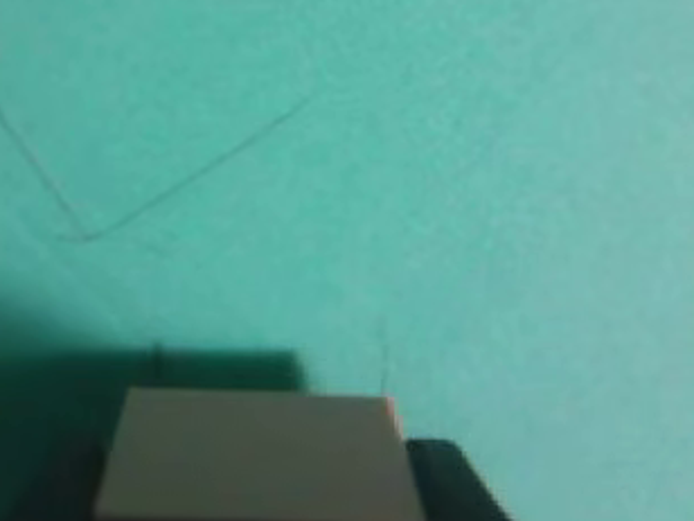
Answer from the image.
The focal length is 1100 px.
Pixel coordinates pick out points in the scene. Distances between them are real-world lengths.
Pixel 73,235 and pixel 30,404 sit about 2.3 centimeters from each other.
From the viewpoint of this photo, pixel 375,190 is 13.7 centimeters away.
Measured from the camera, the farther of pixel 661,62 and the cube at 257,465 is pixel 661,62.
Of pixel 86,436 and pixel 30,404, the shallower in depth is pixel 86,436.
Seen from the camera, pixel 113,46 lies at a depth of 12.9 centimeters.
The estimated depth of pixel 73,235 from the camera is 13.4 centimeters.
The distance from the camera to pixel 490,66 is 13.6 centimeters.
